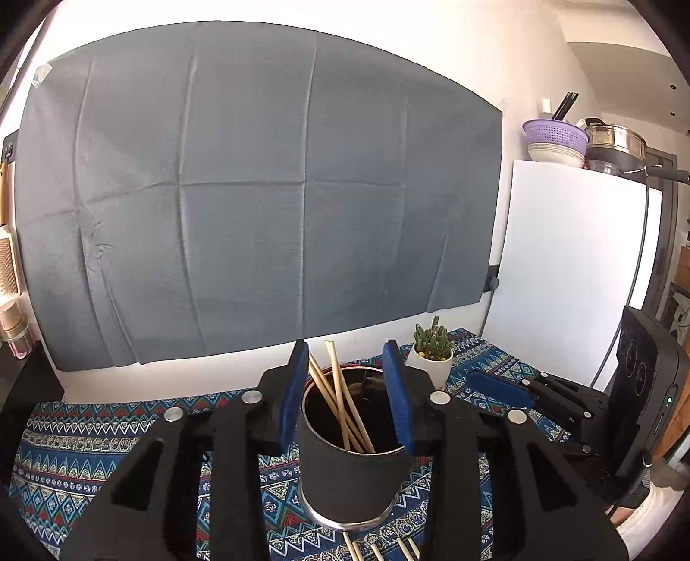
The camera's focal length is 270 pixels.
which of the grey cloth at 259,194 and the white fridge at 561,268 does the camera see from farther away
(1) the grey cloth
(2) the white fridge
(2) the white fridge
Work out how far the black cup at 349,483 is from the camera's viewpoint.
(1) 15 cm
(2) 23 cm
(1) 15 cm
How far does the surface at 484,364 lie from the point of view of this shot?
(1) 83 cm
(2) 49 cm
(2) 49 cm
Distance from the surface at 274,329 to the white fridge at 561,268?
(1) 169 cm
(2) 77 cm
(2) 77 cm
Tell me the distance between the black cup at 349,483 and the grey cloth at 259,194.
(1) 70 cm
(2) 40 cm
(2) 40 cm
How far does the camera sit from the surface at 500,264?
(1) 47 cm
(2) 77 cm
(2) 77 cm
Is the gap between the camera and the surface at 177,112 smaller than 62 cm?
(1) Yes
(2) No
(1) Yes
